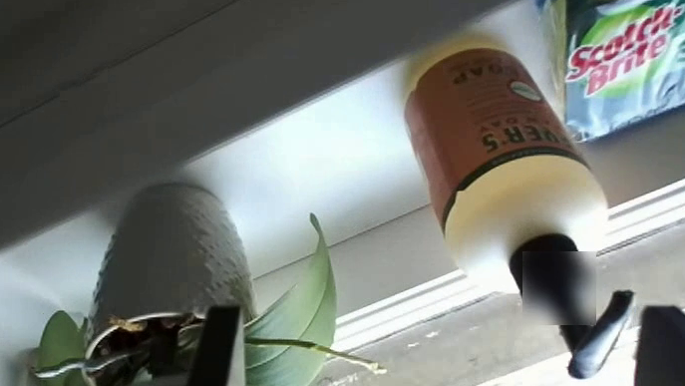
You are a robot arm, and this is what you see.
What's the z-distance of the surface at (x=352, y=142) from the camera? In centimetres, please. 40.4 cm
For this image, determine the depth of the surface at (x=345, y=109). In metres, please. 0.389 m
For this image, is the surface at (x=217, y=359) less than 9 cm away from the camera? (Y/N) N
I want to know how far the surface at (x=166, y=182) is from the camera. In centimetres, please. 40.0 cm
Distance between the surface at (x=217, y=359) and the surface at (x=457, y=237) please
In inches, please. 7.7 in
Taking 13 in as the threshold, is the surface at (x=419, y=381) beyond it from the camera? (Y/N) Y
